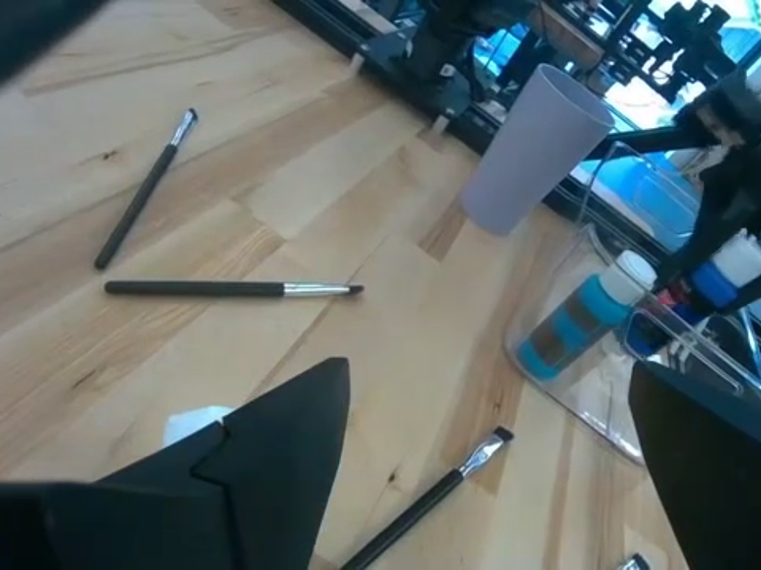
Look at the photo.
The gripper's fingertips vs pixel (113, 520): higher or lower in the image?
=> Higher.
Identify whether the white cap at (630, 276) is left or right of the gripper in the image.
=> Right.
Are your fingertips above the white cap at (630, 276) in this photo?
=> No.
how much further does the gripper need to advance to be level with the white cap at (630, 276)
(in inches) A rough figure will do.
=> Around 7 inches.
